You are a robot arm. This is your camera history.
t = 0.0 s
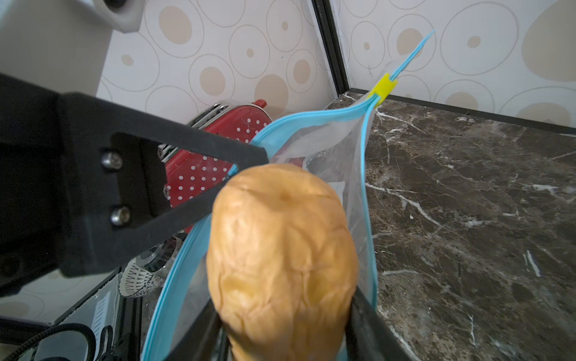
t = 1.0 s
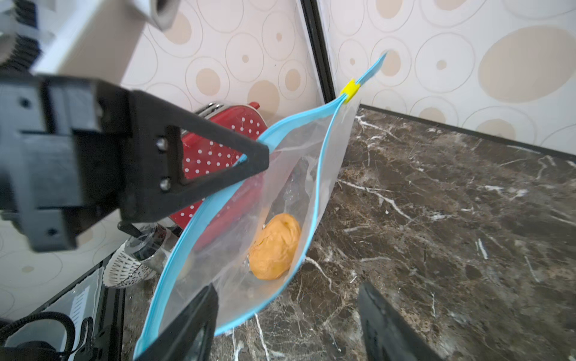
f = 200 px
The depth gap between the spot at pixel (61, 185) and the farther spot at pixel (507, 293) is 5.7 inches.
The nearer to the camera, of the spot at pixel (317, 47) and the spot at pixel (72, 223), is the spot at pixel (72, 223).
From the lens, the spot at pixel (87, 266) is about 20.3 inches away.
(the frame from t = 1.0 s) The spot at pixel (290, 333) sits 10.7 inches from the camera.
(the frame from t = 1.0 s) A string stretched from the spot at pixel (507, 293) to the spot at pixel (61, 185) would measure 15.0 inches.
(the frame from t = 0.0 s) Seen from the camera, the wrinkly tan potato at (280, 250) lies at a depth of 2.4 inches.
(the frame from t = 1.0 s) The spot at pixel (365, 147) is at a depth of 17.8 inches.
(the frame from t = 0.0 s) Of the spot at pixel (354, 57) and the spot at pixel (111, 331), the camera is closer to the spot at pixel (111, 331).
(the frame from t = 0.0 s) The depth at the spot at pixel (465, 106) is 15.7 inches.
